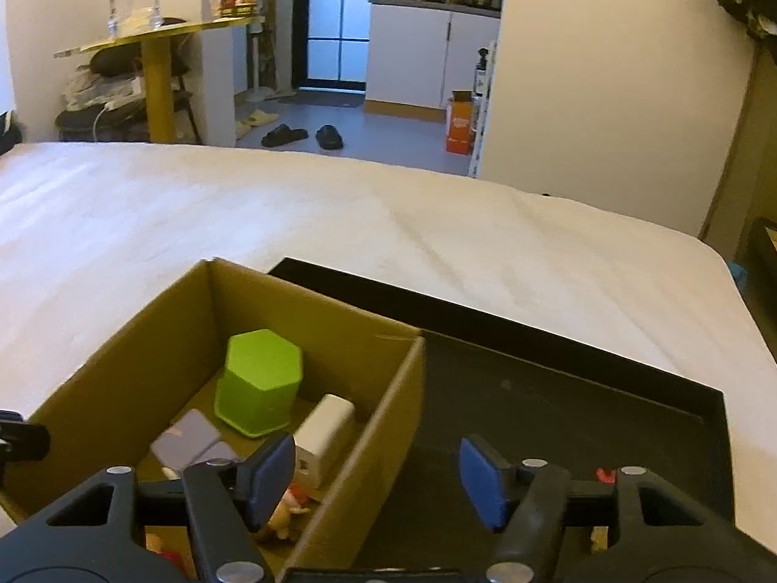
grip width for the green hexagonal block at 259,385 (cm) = 4.5
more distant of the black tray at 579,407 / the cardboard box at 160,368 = black tray
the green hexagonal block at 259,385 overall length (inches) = 2.7
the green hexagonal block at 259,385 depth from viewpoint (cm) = 25.6
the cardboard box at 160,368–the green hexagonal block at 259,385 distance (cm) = 6.8
